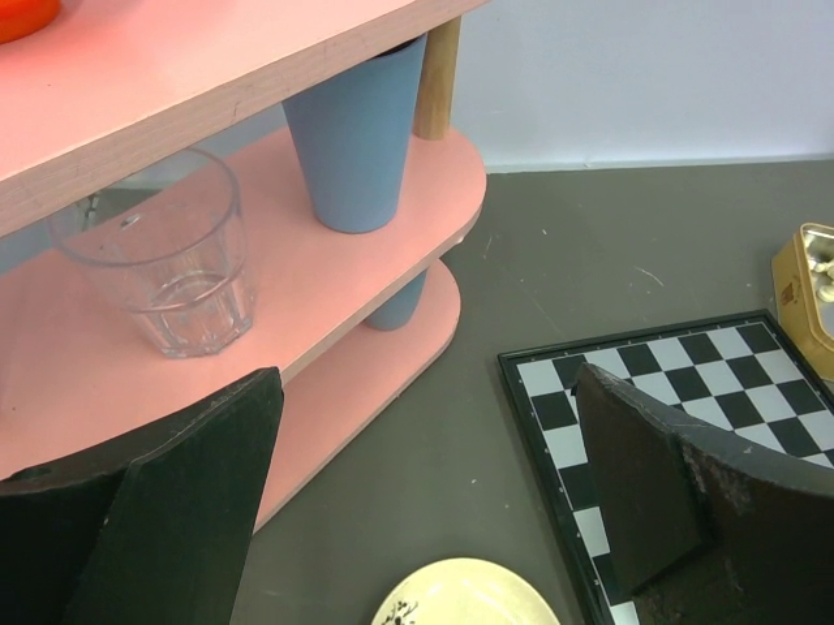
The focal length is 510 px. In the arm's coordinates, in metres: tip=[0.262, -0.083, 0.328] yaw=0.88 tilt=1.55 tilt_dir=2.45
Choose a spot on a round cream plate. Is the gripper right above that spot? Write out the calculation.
Round cream plate: pixel (459, 591)
Going straight down, the gripper lands at: (402, 585)
Offset right in the picture: about 0.043 m
Offset up in the picture: about -0.002 m
Picture right, in the arm's axes = (cos(yaw), sin(yaw)) = (cos(0.88), sin(0.88)) = (0.637, 0.771)
Picture up, in the arm's axes = (-sin(yaw), cos(yaw)) = (-0.771, 0.637)
Move = offset right * picture right + offset up * picture up = 0.043 * (0.637, 0.771) + (-0.002) * (-0.771, 0.637) = (0.029, 0.032) m
Goal = tip + move = (0.262, -0.083) + (0.029, 0.032) = (0.291, -0.051) m
Length of the move = sqrt(0.029^2 + 0.032^2) = 0.043 m
Lined up (within 0.02 m)? 0.043 >= 0.02, so no
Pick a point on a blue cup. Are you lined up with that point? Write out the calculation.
Blue cup: pixel (352, 120)
Going straight down, the gripper lands at: (402, 585)
Offset right in the picture: about -0.041 m
Offset up in the picture: about 0.171 m
Picture right, in the arm's axes = (cos(yaw), sin(yaw)) = (cos(0.88), sin(0.88)) = (0.637, 0.771)
Picture up, in the arm's axes = (-sin(yaw), cos(yaw)) = (-0.771, 0.637)
Move = offset right * picture right + offset up * picture up = -0.041 * (0.637, 0.771) + 0.171 * (-0.771, 0.637) = (-0.158, 0.077) m
Goal = tip + move = (0.262, -0.083) + (-0.158, 0.077) = (0.104, -0.006) m
Length of the move = sqrt((-0.158)^2 + 0.077^2) = 0.176 m
Lined up (within 0.02 m)? 0.176 >= 0.02, so no
